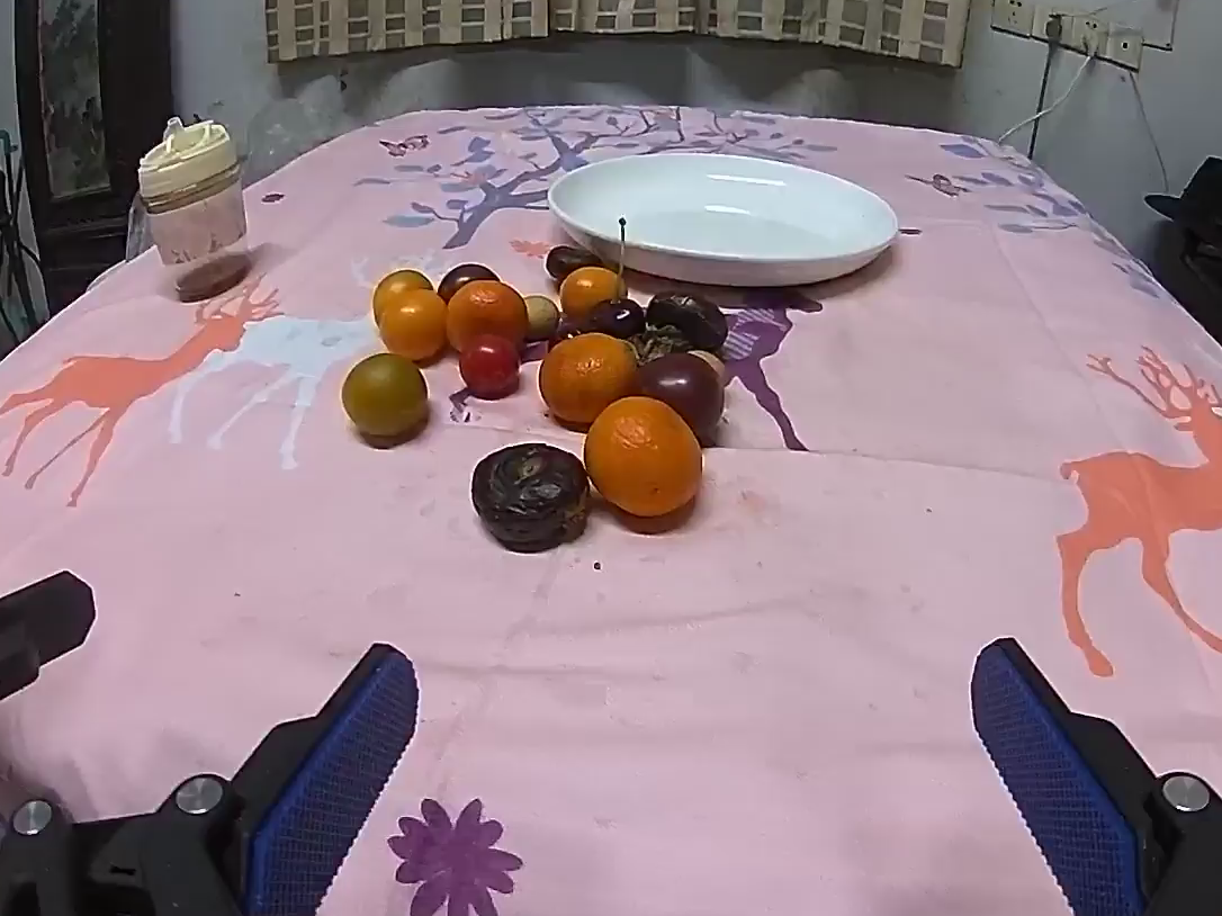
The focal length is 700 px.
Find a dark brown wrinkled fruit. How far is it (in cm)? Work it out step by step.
Location: (527, 492)
Endpoints: (479, 514), (586, 478)
Apparent span = √((586 - 479)² + (514 - 478)²) = 113 px
True span ≈ 4.1 cm
Distance from the camera = focal length · true span / apparent span = 700 · 4.1 / 113 = 25.4 cm
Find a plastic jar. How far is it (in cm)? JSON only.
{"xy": [189, 182], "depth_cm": 36.4}
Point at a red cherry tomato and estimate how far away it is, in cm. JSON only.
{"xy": [490, 360], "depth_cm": 31.6}
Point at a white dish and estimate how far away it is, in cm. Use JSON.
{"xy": [702, 217], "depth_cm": 52.7}
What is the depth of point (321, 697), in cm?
18.0
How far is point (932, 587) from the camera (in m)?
0.23
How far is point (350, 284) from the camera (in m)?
0.42
